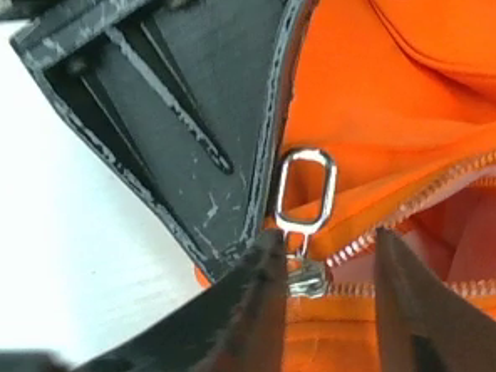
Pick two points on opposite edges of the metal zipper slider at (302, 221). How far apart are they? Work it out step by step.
Actual size ~ 1.4 cm
Endpoints: (275, 220), (325, 223)
Apparent size = sqrt((325 - 275)**2 + (223 - 220)**2) = 50 px
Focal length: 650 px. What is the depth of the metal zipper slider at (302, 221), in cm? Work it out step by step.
Distance from the camera = focal length * actual size / apparent size = 650 * 1.4 / 50 = 18.2 cm
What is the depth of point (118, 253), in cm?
31.9
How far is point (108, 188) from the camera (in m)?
0.325
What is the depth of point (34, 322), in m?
0.304
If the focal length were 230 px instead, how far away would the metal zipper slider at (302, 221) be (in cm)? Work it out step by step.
Distance from the camera = focal length * actual size / apparent size = 230 * 1.4 / 50 = 6.4 cm
